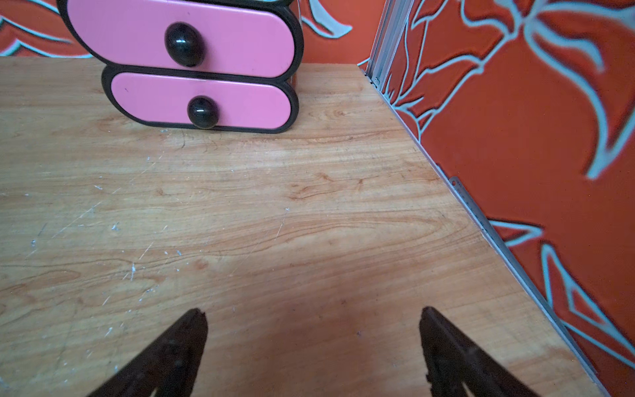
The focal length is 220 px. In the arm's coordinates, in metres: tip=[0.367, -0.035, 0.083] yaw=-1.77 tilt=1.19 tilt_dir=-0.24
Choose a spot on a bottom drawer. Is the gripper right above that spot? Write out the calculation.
Bottom drawer: pixel (254, 105)
Where the gripper would land: (299, 350)
Error right in the picture ≈ -0.061 m
Error up in the picture ≈ 0.203 m
Picture right, in the arm's axes = (cos(yaw), sin(yaw)) = (cos(-1.77), sin(-1.77)) = (-0.198, -0.980)
Picture up, in the arm's axes = (-sin(yaw), cos(yaw)) = (0.980, -0.198)
Move = error right × picture right + error up × picture up = -0.061 × (-0.198, -0.980) + 0.203 × (0.980, -0.198) = (0.211, 0.020) m
Goal = tip + move = (0.367, -0.035) + (0.211, 0.020) = (0.578, -0.015) m
Length of the move = √(0.211² + 0.020²) = 0.212 m
Lined up (within 0.02 m)? 0.212 ≥ 0.02, so no
